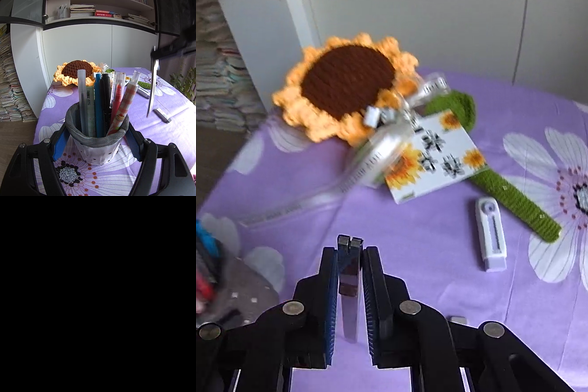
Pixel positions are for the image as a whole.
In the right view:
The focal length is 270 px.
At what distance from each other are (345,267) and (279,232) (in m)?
0.184

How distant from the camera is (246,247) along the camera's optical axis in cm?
26.6

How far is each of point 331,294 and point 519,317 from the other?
0.211 metres

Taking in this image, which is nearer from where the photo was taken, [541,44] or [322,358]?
[322,358]

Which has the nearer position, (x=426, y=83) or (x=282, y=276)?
(x=282, y=276)

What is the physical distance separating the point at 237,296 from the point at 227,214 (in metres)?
0.166

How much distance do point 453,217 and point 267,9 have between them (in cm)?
64.5

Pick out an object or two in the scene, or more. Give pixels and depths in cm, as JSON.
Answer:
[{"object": "green stem", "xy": [518, 204], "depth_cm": 26.4}]

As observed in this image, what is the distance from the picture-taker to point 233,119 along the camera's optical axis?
1.080 metres

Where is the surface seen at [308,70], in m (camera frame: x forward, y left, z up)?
(0.342, 0.114, 0.176)

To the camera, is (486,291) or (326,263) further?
(486,291)

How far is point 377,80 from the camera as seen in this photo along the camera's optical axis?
32.5cm

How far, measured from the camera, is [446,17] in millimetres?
512

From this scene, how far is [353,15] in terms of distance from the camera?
559 millimetres

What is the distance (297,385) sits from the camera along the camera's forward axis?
191 mm

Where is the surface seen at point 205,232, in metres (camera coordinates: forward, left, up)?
(0.145, 0.118, -0.026)

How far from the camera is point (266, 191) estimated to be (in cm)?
31.0

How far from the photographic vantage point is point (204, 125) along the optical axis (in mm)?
1200
